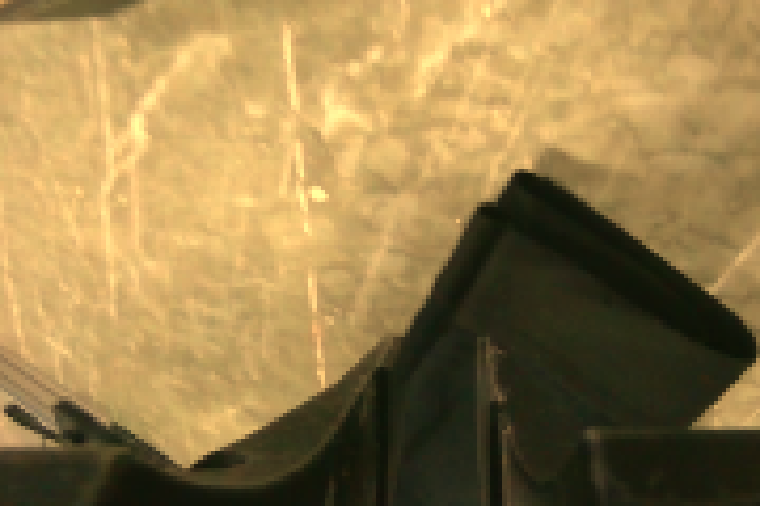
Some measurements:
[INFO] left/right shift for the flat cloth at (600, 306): 1.9 inches to the right
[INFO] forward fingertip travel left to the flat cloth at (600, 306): 1.3 inches
